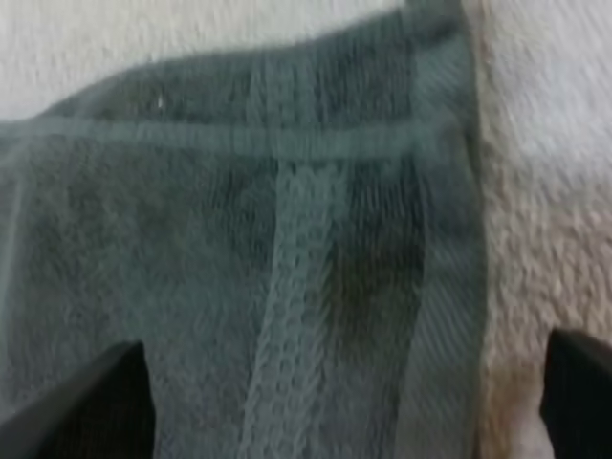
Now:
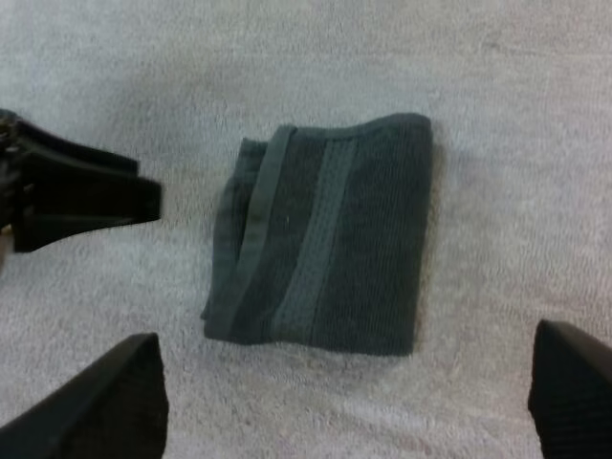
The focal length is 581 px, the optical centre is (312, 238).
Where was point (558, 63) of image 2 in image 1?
out of view
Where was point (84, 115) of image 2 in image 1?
out of view
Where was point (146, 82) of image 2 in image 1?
out of view
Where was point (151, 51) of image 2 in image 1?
out of view
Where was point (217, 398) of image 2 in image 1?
out of view
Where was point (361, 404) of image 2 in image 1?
out of view
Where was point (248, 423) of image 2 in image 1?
out of view
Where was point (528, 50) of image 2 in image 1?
out of view
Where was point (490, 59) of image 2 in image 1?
out of view
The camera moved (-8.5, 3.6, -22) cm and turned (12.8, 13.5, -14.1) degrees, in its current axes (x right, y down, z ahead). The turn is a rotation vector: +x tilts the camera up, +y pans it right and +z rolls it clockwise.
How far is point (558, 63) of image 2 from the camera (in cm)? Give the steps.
In image 1: out of view, so can't triangulate
Depth by eye ≈ 36.1 cm
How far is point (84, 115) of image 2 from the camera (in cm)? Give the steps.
In image 1: out of view, so can't triangulate
Depth by eye ≈ 49.8 cm
